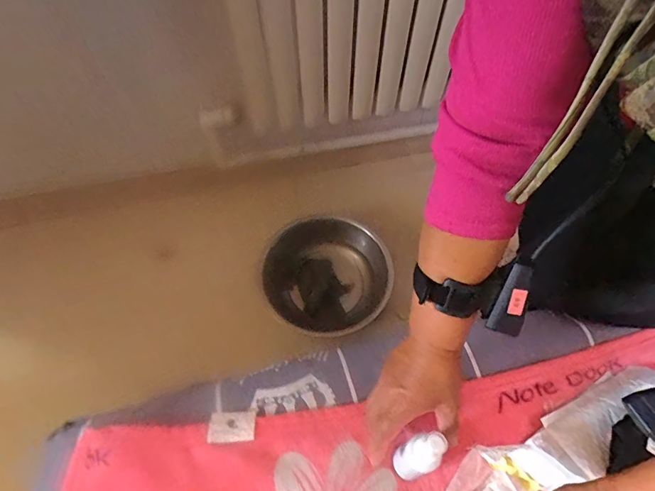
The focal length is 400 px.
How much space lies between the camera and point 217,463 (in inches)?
16.63

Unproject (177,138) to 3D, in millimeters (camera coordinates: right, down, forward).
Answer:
(-319, -227, 844)

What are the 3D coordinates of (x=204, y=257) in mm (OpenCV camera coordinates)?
(-416, 42, 1349)

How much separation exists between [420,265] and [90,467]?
401 mm

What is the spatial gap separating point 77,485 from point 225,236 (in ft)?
3.022

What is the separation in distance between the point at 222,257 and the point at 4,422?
3.183 feet

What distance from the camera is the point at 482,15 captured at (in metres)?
0.238

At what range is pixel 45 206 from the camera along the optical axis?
1.023 meters

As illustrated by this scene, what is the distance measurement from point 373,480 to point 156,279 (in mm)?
1182

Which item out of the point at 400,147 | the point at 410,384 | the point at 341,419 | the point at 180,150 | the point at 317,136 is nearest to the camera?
the point at 410,384

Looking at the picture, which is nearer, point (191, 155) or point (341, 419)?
point (341, 419)

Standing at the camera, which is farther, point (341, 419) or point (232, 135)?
point (232, 135)

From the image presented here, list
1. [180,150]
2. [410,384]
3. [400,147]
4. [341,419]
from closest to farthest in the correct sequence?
[410,384] < [341,419] < [180,150] < [400,147]

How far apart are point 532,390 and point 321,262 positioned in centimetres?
61.7

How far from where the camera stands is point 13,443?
4.705 ft

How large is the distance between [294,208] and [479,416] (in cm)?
93.0

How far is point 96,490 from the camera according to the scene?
0.405m

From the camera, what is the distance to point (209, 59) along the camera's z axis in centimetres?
69.5

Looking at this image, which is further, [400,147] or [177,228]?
[400,147]

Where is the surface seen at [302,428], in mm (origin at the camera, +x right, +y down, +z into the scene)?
(-28, 206, 446)

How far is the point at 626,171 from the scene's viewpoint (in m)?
0.364

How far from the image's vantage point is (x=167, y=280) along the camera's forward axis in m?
1.435

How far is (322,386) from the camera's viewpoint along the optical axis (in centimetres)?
47.8
